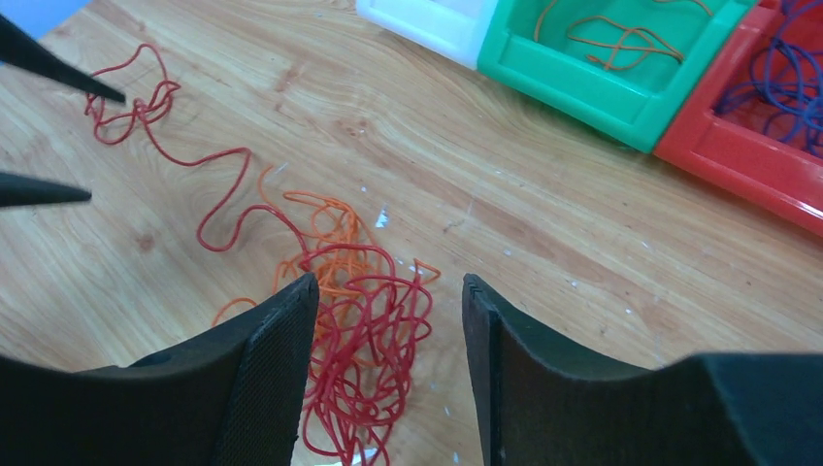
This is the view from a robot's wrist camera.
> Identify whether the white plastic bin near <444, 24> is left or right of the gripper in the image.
In the photo, the white plastic bin near <444, 24> is found to the right of the gripper.
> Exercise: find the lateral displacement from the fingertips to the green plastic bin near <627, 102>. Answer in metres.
The side offset from the fingertips to the green plastic bin near <627, 102> works out to 0.125 m to the right.
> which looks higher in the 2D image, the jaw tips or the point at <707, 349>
The jaw tips are higher in the 2D image.
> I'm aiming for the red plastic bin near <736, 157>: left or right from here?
With the gripper as reference, the red plastic bin near <736, 157> sits to the right.
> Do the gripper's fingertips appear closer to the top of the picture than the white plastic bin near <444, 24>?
No.
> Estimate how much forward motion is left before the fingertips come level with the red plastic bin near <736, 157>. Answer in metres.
Moving straight along its axis, the tool tip reaches the level of the red plastic bin near <736, 157> after 0.077 m.
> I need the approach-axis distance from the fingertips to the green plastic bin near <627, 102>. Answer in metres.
The approach depth from the fingertips to the green plastic bin near <627, 102> is about 0.118 m.
